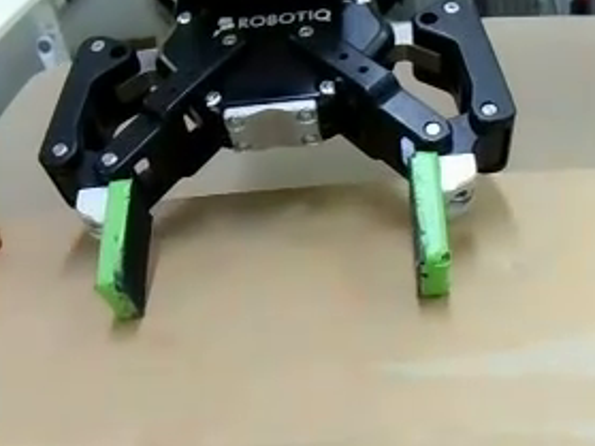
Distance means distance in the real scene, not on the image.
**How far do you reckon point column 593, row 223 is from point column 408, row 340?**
approx. 0.084 m

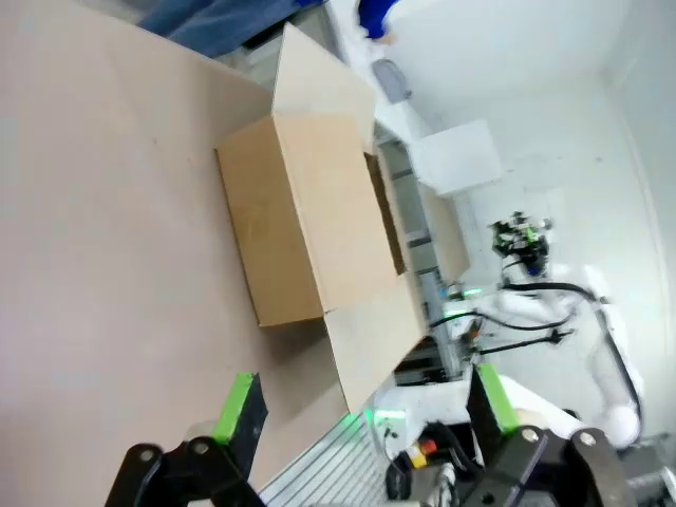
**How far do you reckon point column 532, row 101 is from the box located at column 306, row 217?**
approx. 3.473 m

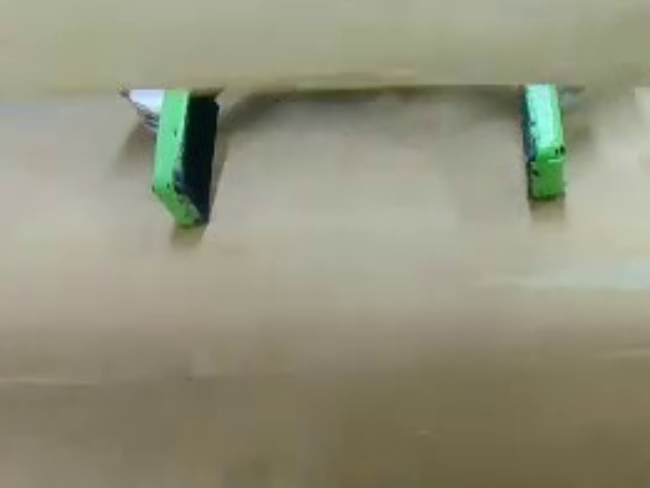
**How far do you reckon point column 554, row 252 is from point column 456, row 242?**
approx. 0.024 m

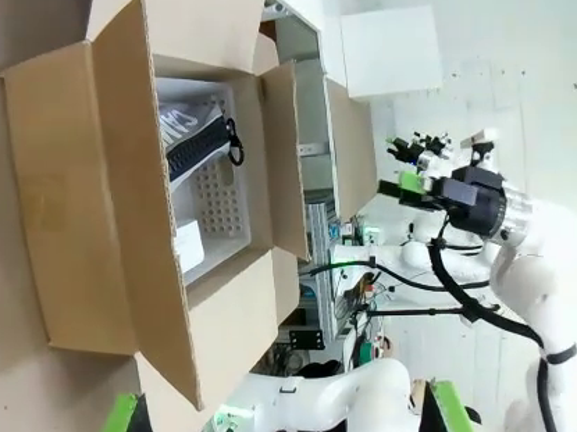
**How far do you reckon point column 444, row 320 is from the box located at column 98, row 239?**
approx. 3.388 m

